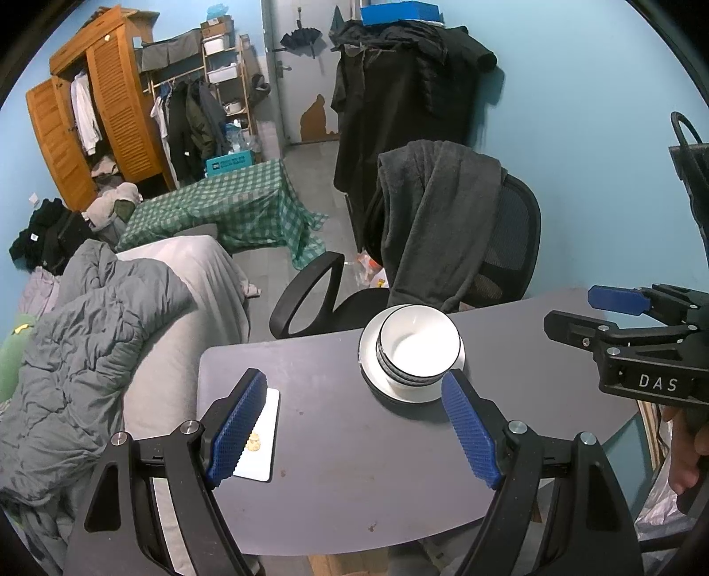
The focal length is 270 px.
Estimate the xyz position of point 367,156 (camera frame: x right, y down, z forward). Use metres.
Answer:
(0.055, -0.560, 0.976)

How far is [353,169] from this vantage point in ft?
3.704

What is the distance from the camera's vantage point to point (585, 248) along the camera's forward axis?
1.731 ft

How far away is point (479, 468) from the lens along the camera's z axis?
0.073 m

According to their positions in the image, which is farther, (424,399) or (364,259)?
(364,259)

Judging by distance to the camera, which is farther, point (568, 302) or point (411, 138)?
point (411, 138)

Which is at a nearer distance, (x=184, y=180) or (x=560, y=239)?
(x=560, y=239)

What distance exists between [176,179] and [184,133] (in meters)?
0.377

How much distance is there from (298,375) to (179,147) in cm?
196.4

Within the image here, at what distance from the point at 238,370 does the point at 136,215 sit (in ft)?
5.593

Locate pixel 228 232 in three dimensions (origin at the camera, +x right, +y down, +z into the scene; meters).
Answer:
(-0.732, -0.385, 1.452)

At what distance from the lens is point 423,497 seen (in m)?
0.314

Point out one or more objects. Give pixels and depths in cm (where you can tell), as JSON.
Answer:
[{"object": "white phone", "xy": [259, 437], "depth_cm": 36.5}, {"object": "black office chair", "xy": [500, 248], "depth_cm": 56.6}, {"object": "grey table", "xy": [354, 465], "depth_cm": 35.0}, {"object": "grey duvet", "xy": [88, 346]}]

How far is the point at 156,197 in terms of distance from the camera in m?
1.437

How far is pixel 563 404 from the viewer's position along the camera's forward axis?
37.6 centimetres

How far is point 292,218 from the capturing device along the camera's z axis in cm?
143.0

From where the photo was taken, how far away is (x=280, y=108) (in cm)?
218.5

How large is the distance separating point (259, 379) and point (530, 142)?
3.071ft
